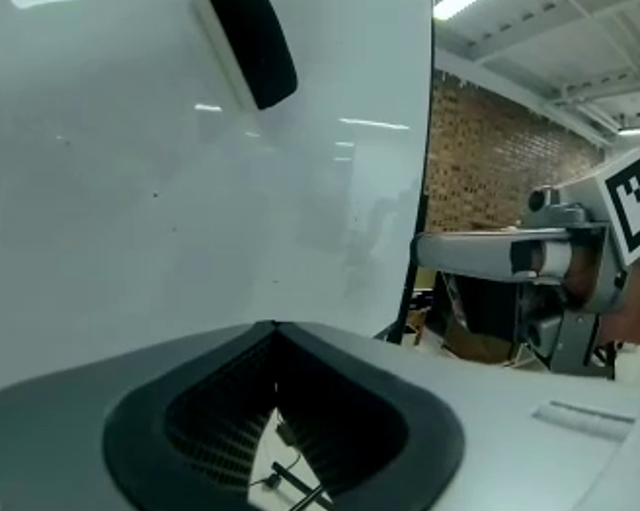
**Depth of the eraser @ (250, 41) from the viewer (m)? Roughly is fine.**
0.19 m

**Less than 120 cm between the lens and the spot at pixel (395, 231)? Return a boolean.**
true

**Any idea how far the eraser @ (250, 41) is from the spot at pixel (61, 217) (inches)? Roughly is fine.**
8 in

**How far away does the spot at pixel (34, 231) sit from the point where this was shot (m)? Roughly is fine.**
0.13 m

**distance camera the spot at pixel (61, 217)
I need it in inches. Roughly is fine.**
6 in

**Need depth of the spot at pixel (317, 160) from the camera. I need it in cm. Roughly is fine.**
35 cm

